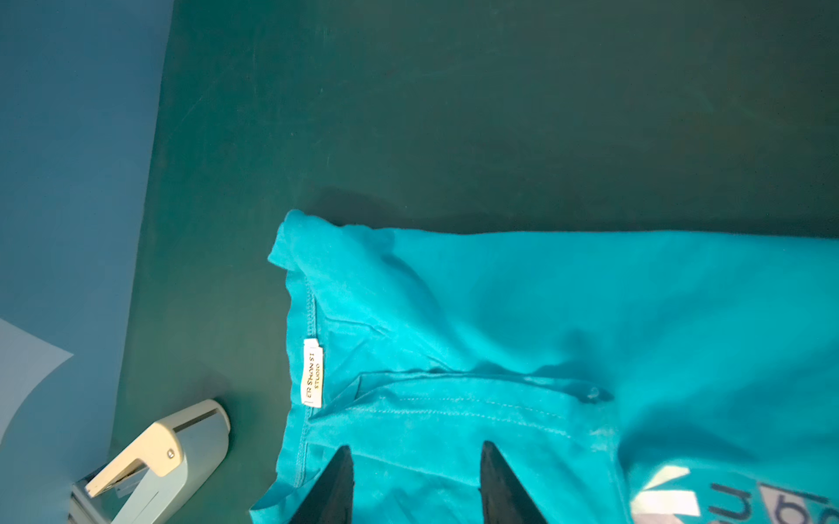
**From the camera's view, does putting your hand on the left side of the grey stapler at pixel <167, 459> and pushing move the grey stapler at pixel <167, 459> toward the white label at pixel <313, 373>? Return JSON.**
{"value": "yes"}

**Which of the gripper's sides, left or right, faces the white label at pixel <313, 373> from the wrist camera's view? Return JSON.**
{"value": "left"}

